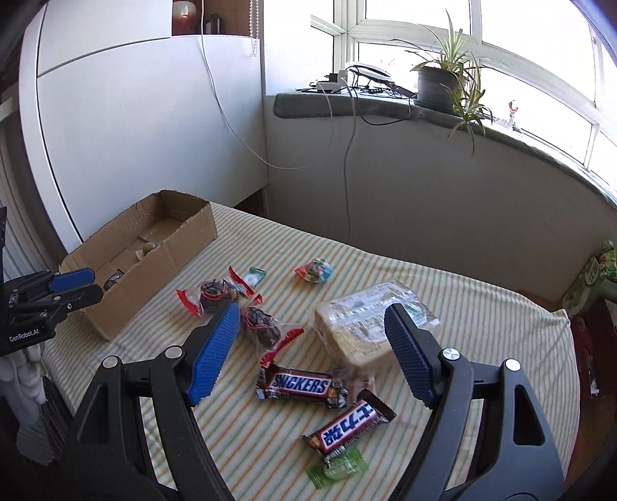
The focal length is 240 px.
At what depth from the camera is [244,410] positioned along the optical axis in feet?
0.57

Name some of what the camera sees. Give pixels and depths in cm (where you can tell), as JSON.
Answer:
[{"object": "potted plant", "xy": [440, 81], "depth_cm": 41.3}, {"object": "cardboard box", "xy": [174, 251], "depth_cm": 28.8}, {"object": "small green candy", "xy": [339, 468]}, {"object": "small red-green candy", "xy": [315, 270], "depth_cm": 29.5}, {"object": "green-white packet", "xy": [255, 276], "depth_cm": 30.4}, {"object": "green bag", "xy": [594, 270]}]

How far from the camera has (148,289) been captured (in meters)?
0.26

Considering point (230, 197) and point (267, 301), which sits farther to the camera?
point (230, 197)

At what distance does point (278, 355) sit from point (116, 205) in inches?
17.16

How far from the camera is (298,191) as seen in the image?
77.3cm

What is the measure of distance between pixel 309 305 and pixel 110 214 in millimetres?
435

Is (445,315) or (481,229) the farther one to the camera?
(481,229)

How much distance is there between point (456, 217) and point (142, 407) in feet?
2.40

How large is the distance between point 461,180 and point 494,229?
177mm

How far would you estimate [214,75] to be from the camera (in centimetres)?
45.7

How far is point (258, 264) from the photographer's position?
0.33 m

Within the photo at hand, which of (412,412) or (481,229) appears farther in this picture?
(481,229)

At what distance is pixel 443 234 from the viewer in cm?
59.4

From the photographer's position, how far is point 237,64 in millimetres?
500

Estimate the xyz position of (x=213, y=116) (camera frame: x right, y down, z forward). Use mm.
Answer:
(-248, -328, 515)

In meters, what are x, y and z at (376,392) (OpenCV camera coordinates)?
(0.064, 0.142, 0.187)

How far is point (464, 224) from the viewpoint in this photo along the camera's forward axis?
549 millimetres
